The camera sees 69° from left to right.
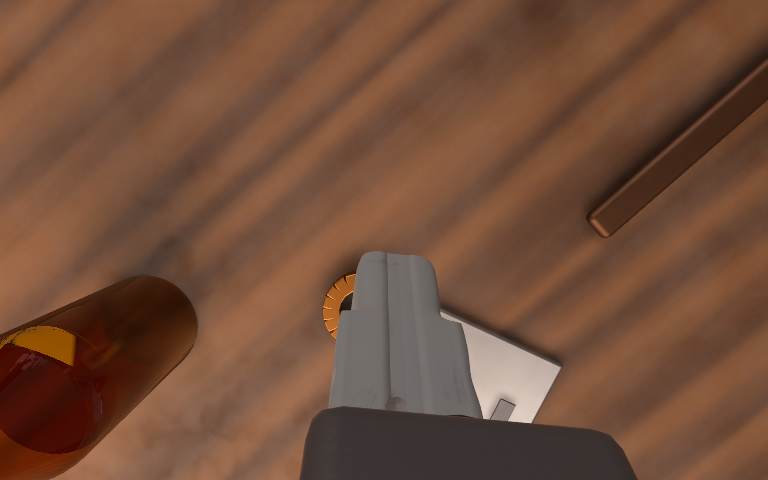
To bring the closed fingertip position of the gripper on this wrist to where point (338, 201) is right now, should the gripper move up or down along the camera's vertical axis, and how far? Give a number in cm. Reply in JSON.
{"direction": "up", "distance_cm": 4.2}

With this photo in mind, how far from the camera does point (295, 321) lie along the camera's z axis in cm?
39.3

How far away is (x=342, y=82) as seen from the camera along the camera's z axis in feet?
1.22

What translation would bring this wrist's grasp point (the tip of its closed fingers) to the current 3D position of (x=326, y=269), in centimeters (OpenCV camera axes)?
(-4.2, 0.5, 23.1)

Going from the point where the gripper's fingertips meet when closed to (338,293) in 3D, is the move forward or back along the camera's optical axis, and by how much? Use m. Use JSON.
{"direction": "forward", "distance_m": 0.219}

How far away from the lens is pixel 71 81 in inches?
14.61

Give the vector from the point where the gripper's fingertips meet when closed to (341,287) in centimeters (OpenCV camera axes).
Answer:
(-3.0, 1.6, 21.8)

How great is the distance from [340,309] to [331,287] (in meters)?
0.02

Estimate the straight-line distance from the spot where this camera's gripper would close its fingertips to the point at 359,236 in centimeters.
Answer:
22.9

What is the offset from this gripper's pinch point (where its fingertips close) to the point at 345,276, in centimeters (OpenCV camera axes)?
(-2.8, 0.9, 21.8)

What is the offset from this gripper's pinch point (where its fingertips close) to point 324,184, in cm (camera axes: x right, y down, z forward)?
(-4.2, -5.3, 22.3)

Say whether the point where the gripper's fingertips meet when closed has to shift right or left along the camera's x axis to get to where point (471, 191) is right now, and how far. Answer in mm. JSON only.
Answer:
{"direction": "right", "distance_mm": 58}

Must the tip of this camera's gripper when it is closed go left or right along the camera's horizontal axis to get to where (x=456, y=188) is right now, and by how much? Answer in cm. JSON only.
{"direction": "right", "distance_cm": 4.7}

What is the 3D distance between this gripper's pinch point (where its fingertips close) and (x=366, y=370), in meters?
0.05

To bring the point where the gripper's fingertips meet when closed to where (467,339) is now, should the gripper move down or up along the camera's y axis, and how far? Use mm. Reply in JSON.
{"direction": "down", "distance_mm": 53}

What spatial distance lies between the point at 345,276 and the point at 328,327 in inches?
1.45

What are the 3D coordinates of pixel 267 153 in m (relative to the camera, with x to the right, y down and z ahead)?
(-0.079, -0.058, 0.378)

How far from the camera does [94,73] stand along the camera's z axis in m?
0.37

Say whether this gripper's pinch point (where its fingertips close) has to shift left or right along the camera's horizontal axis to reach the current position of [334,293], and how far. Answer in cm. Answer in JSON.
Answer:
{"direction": "left", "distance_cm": 3.5}
